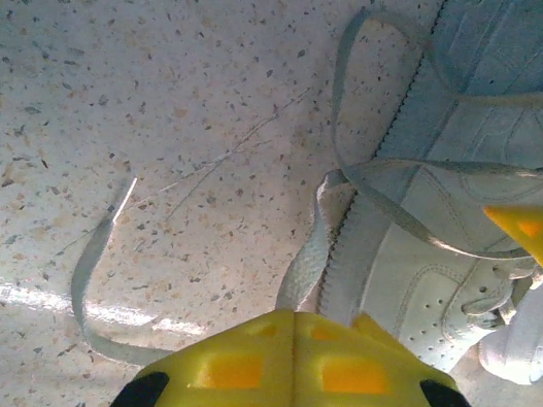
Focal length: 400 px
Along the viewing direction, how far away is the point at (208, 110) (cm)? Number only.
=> 16.0
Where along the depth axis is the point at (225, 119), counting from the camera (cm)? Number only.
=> 16.6
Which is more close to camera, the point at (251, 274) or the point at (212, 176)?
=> point at (212, 176)
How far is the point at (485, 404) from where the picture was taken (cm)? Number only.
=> 47.1
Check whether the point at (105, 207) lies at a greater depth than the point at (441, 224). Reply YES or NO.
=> NO
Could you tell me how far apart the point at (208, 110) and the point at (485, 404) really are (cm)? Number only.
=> 50.0
